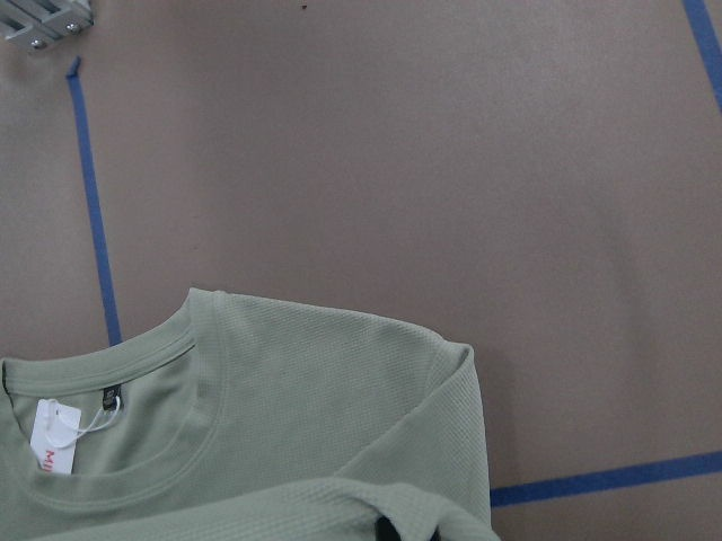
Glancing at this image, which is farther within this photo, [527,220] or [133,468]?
[133,468]

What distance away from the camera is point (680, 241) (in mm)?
276

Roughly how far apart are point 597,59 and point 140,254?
1.032ft

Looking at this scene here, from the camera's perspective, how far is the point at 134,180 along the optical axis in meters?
0.369

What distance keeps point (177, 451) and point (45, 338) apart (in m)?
0.133

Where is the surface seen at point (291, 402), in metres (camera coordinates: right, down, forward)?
(-0.044, 0.083, 0.321)

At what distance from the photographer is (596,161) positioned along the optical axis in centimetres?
29.1

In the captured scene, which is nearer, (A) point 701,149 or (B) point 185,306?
(A) point 701,149

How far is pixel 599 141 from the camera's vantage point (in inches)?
11.49

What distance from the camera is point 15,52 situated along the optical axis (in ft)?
1.346

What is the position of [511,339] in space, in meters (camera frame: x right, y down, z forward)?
(0.084, 0.040, 0.294)

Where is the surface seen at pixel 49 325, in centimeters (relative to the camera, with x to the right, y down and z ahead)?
(-22.6, 4.1, 37.5)

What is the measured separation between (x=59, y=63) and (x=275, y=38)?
0.589ft

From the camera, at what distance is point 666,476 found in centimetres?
26.7

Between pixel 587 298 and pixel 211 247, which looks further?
pixel 211 247

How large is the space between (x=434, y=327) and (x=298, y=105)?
0.169 meters

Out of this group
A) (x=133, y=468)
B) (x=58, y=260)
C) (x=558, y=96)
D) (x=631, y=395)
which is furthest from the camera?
(x=58, y=260)

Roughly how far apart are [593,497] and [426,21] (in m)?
0.291

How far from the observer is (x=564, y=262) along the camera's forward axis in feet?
0.953

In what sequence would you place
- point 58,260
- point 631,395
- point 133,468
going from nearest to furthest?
1. point 631,395
2. point 133,468
3. point 58,260

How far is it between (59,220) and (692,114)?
1.366ft

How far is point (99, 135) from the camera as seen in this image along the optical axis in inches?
14.99

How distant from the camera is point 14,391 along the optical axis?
0.376 meters
